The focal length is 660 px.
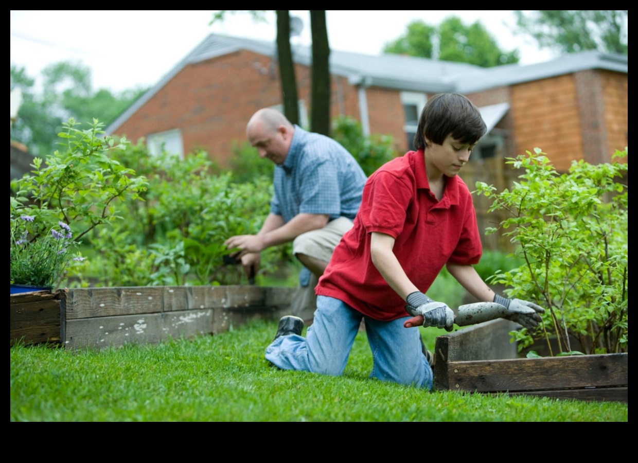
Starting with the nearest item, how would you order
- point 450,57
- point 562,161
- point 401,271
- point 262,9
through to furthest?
1. point 401,271
2. point 262,9
3. point 562,161
4. point 450,57

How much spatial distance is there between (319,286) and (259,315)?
2.02 meters

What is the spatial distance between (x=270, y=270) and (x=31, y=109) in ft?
130

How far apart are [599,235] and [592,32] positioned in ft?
90.0

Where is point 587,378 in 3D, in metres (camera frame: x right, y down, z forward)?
(1.30, 0.71, 3.19)

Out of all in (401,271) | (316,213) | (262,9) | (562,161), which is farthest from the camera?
(562,161)

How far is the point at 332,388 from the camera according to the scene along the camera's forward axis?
3.03 metres

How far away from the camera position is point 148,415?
229 cm

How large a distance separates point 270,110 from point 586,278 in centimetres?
266

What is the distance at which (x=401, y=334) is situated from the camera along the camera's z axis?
3670mm

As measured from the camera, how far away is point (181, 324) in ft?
14.8

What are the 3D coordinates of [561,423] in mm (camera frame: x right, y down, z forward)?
(967, 766, 2639)

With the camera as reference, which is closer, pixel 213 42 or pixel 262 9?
pixel 262 9

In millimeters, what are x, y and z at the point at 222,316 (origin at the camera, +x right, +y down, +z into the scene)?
(-738, 651, 5051)

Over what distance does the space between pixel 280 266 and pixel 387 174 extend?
20.4 feet

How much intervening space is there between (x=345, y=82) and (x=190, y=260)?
13204 mm

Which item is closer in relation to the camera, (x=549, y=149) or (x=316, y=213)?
(x=316, y=213)

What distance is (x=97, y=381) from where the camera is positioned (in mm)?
2684

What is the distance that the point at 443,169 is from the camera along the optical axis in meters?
3.24

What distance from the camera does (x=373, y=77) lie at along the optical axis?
57.1 feet

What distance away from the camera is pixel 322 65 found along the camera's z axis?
852 cm

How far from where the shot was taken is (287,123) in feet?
16.9

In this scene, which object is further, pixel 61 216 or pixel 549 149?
pixel 549 149
